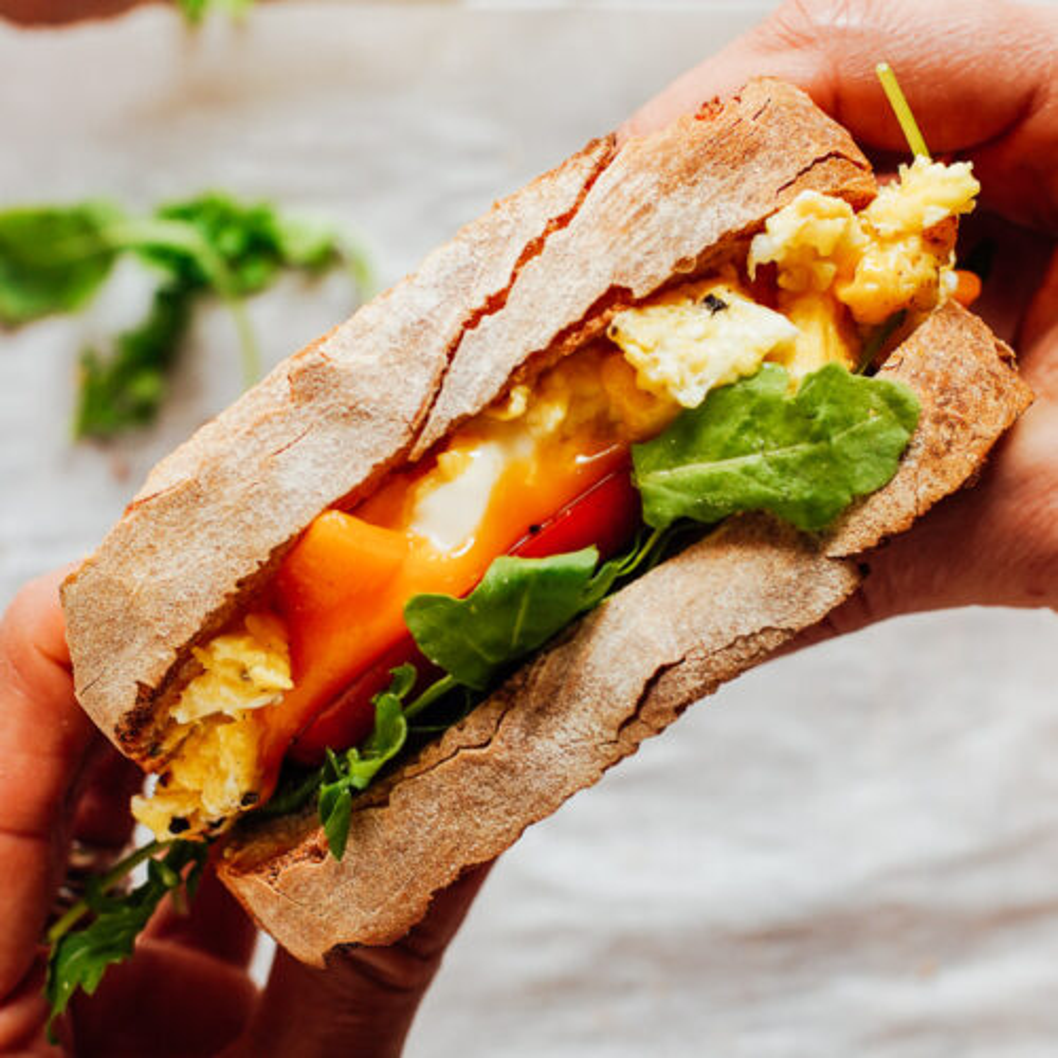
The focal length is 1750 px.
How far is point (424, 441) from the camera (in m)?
0.224
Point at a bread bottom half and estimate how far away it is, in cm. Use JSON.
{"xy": [614, 678], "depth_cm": 22.2}
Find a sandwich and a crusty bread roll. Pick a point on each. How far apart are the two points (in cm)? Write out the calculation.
Sandwich: pixel (538, 511), depth ≈ 23.0 cm
Crusty bread roll: pixel (420, 403), depth ≈ 22.3 cm
Offset across the image ≈ 2.0 cm
Depth offset = 23.0 − 22.3 = 0.7 cm
Straight-line distance = √(offset across the image² + depth offset²) = √(2.0² + 0.7²) = 2.1 cm
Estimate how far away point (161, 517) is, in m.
0.224
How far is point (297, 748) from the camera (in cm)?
24.1
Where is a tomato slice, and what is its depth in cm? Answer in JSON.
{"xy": [549, 538], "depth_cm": 22.9}
